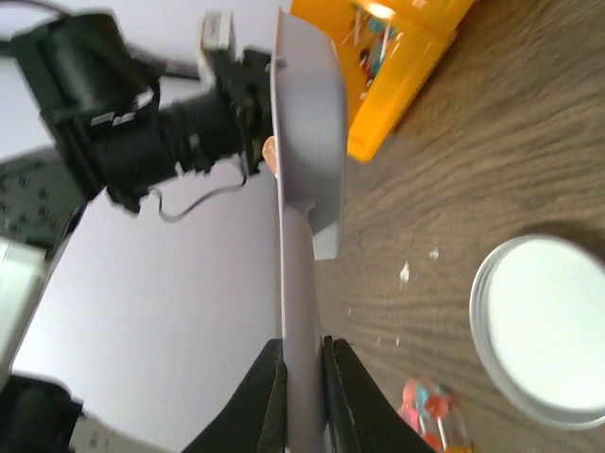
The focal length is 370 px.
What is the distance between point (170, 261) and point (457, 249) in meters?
0.660

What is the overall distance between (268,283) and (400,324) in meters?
0.544

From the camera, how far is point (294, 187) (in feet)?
0.409

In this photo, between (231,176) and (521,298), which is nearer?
(521,298)

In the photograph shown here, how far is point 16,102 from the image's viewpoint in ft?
2.421

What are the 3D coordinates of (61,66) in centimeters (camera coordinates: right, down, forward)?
(-15.8, -10.6, 24.1)

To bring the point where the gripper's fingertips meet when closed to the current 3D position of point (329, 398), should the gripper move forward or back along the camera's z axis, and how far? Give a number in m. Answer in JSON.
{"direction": "back", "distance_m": 0.024}

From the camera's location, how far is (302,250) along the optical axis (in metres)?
0.104

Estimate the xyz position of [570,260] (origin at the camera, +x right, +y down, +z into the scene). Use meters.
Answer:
(0.122, 0.016, 0.164)

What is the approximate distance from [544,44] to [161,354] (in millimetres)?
782

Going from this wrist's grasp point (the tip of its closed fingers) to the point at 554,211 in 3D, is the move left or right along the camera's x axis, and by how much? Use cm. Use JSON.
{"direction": "right", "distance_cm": 12.1}

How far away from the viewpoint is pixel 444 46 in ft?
0.733

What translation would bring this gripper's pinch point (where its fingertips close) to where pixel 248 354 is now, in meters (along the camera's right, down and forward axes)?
(-0.115, 0.242, 0.699)

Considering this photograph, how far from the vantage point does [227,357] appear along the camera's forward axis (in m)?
0.783

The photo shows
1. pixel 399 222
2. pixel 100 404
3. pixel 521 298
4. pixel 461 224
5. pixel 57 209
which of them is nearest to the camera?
pixel 521 298

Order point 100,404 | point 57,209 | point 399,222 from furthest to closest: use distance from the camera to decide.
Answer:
point 100,404
point 399,222
point 57,209

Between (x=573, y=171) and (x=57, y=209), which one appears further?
(x=57, y=209)

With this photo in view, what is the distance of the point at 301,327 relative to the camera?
85 millimetres

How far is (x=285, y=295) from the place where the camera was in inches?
3.65

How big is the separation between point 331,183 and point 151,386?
0.763m

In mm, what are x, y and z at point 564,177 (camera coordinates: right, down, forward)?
(124, -23, 171)

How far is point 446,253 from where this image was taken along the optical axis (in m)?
0.252

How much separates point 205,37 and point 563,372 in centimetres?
33.0

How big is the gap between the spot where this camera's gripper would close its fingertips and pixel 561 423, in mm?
140

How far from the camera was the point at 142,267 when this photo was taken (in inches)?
30.02

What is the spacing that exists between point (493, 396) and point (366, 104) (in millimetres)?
211

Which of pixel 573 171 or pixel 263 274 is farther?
pixel 263 274
